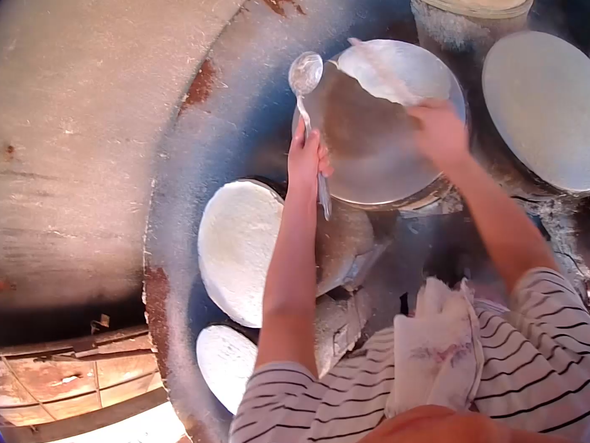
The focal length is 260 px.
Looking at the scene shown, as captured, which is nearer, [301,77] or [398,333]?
[398,333]

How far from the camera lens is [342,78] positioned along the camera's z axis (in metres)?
0.503

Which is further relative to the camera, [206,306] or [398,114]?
[206,306]

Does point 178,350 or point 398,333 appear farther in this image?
point 178,350

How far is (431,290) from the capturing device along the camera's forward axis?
0.304 meters

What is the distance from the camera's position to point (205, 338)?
0.739m

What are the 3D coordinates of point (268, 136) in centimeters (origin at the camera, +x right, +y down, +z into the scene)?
(-10.5, -31.2, 92.0)

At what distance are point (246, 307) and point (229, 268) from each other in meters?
0.111

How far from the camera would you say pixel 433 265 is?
3.664 feet

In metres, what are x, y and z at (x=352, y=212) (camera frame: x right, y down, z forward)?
(0.193, -0.029, 0.854)

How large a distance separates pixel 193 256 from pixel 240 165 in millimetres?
364

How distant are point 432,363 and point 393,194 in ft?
1.105

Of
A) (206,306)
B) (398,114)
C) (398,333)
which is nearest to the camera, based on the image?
(398,333)

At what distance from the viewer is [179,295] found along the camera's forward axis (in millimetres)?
831

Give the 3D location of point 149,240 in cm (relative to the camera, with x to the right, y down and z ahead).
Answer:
(-44.9, 6.0, 70.4)

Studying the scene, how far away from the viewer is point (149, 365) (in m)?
1.192

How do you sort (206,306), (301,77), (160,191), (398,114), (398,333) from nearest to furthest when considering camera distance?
(398,333) → (398,114) → (301,77) → (160,191) → (206,306)

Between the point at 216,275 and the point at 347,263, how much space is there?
38.9 cm

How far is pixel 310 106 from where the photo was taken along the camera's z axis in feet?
1.786

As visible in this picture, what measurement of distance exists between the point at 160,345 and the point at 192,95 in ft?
2.664

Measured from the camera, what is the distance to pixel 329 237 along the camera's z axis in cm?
65.6

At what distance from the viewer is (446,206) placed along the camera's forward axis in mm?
826

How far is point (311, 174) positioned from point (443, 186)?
0.250 metres
